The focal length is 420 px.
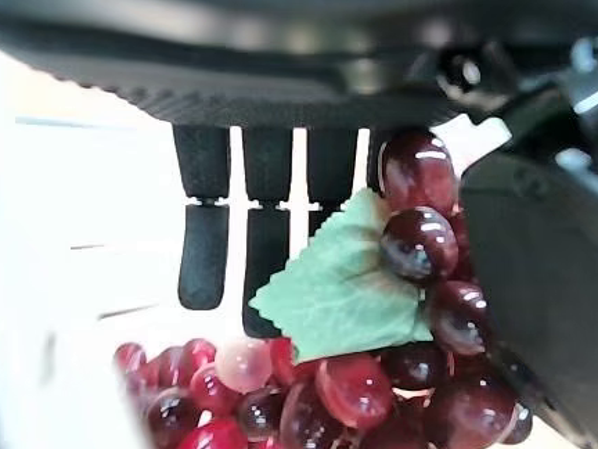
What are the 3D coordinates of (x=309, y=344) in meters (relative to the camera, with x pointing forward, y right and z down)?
(0.093, 0.002, 0.027)

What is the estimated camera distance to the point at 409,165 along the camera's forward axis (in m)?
0.10

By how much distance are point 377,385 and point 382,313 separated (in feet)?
0.05

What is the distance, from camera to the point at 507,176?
2.45 inches

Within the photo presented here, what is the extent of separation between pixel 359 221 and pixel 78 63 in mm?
64

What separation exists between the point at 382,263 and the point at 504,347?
29mm

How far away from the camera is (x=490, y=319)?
0.08 m

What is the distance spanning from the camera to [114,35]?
52mm

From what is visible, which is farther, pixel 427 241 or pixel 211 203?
pixel 211 203

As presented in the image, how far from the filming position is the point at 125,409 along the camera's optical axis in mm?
118

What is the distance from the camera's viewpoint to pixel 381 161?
102 mm

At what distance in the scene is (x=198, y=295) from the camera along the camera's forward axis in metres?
0.12

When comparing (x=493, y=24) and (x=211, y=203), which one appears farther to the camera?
(x=211, y=203)

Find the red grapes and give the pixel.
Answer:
(381, 421)

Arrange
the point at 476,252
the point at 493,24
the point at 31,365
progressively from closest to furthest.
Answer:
the point at 493,24 < the point at 476,252 < the point at 31,365

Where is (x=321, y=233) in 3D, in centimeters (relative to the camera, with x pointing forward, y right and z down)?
(9.9, 0.5, 0.2)

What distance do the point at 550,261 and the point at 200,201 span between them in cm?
9.2

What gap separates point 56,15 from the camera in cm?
5.0
